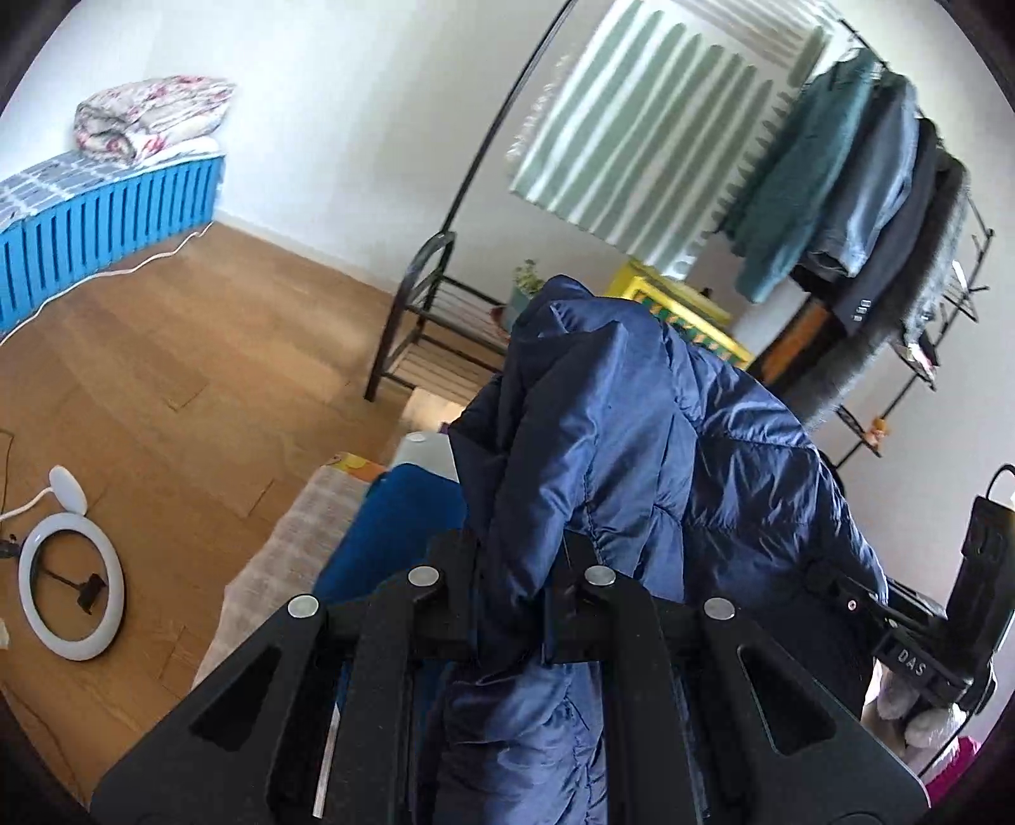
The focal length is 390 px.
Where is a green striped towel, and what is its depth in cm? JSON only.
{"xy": [678, 96], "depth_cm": 50.8}
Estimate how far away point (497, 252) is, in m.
1.000
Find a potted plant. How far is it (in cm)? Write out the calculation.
Pixel: (526, 279)
Edge pixels: (501, 316), (536, 267)
Apparent span = √((536 - 501)² + (316 - 267)²) = 60 px
True span ≈ 13.0 cm
Depth = focal length × true span / apparent span = 390 × 13.0 / 60 = 84.5 cm
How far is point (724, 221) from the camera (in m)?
0.610
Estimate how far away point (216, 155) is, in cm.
84.8
